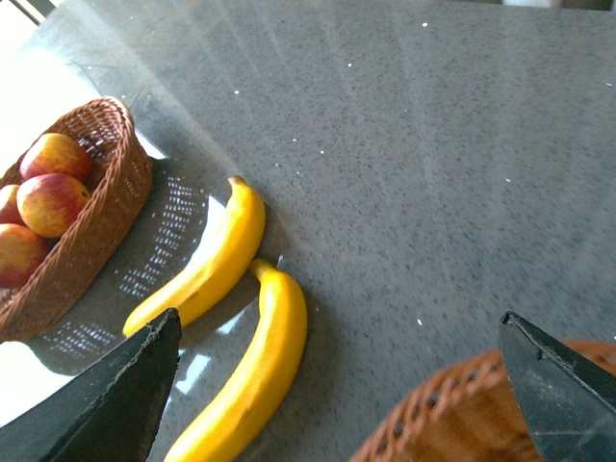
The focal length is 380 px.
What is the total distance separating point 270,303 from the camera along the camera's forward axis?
11.72 inches

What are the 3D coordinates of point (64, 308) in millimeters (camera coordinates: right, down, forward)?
(-272, 81, 423)

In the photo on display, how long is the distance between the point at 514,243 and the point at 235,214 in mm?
231

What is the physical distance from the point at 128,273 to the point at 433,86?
37.7cm

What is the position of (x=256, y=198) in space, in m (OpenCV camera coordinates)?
(-0.049, -0.035, 0.367)

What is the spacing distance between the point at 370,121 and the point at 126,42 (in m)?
0.544

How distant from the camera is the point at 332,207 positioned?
0.356 m

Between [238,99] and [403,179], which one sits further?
[238,99]

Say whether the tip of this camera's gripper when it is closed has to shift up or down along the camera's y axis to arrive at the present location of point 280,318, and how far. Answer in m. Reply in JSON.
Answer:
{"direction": "down", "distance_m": 0.039}

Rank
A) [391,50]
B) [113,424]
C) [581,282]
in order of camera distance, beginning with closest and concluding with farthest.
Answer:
[113,424]
[581,282]
[391,50]

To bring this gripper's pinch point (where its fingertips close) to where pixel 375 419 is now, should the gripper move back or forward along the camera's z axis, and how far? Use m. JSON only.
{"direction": "forward", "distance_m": 0.163}

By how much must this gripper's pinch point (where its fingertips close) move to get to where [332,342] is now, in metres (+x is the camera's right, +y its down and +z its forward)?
(0.011, 0.061, 0.199)

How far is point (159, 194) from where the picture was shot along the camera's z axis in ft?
1.517

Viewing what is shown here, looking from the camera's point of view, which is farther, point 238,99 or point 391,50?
point 238,99

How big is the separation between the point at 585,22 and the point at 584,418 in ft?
1.305

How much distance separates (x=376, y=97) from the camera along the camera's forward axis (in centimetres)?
39.3

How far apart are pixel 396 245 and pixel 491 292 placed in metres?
0.079

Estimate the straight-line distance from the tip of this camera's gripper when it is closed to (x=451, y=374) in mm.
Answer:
129

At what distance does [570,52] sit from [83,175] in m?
0.544

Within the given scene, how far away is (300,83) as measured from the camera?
0.450 metres

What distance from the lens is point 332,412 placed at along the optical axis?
276 millimetres

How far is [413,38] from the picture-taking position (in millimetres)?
411

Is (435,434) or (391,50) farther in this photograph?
(391,50)

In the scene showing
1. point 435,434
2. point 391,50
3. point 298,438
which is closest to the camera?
point 435,434

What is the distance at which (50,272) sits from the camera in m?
0.369

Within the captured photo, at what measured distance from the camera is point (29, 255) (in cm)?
42.2

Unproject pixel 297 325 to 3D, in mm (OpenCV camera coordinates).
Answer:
(-8, 67, 286)
